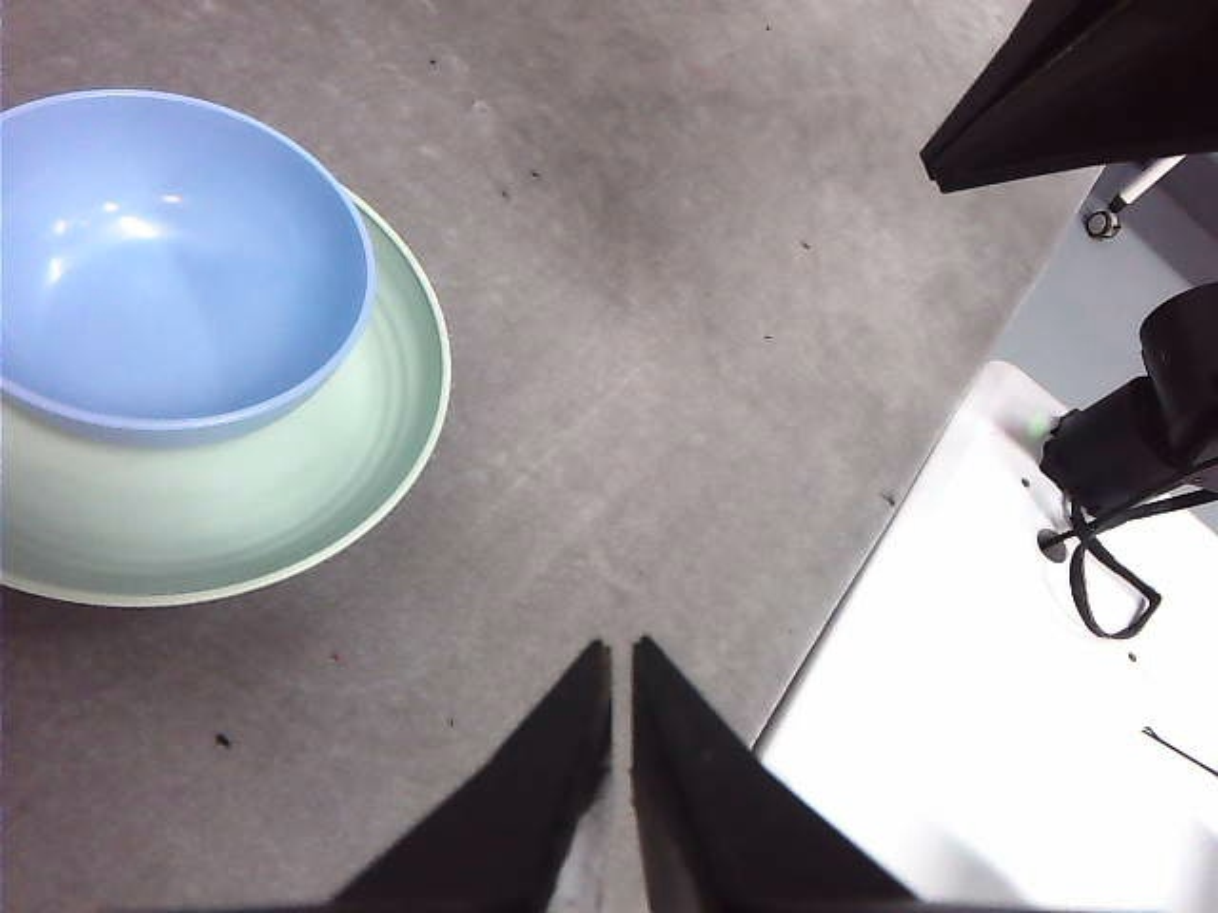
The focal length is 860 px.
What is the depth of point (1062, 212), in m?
0.642
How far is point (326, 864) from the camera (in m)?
0.280
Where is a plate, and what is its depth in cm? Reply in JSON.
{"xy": [250, 495], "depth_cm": 29.2}
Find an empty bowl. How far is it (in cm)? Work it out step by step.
Pixel: (168, 257)
Opposite edges: (187, 97), (187, 442)
Size in the image = 442 - 97 = 345 px
Real size ≈ 11.5 cm
Distance from the camera = focal length * real size / size in the image = 860 * 11.5 / 345 = 28.7 cm
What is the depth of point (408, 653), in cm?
31.8
